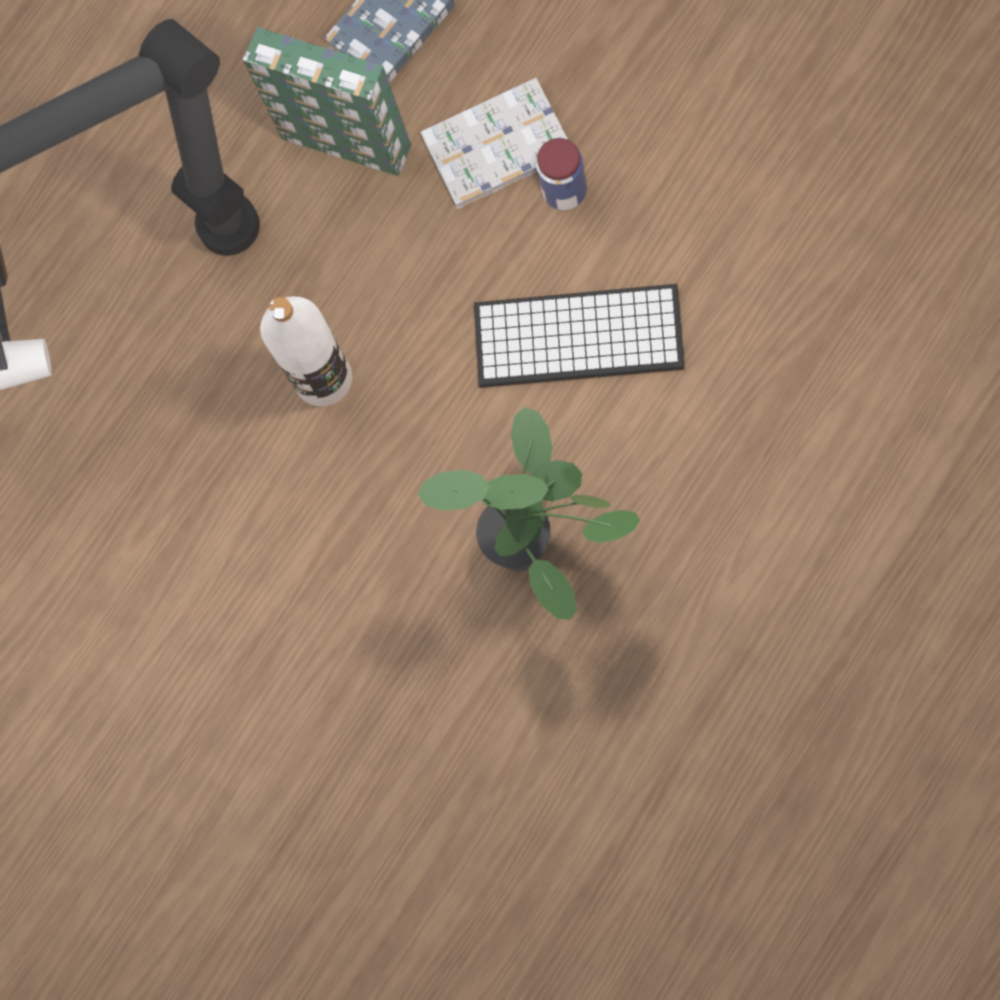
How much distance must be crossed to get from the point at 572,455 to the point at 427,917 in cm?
68.9

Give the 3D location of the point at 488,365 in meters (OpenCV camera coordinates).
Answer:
(-0.017, -0.197, 3.138)

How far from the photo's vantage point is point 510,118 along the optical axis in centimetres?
323.0

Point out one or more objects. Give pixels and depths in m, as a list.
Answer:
- jar (561,173): 3.085 m
- keyboard (578,335): 3.135 m

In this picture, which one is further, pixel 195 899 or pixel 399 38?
pixel 399 38

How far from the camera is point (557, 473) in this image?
2909mm

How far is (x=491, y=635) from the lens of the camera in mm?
3054

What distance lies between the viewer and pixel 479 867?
297.4 cm

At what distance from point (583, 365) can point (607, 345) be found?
4.6cm

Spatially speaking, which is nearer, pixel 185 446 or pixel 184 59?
pixel 184 59

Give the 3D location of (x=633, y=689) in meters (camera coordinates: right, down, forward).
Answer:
(0.188, 0.266, 3.013)

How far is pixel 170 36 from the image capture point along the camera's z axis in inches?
109.20

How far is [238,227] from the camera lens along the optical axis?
321.1 centimetres

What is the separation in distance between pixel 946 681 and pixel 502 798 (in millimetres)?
637

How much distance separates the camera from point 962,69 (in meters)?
3.193

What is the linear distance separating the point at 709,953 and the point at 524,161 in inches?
46.77

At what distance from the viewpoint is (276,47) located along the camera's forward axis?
3.017 m

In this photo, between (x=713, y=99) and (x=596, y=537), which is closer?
(x=596, y=537)
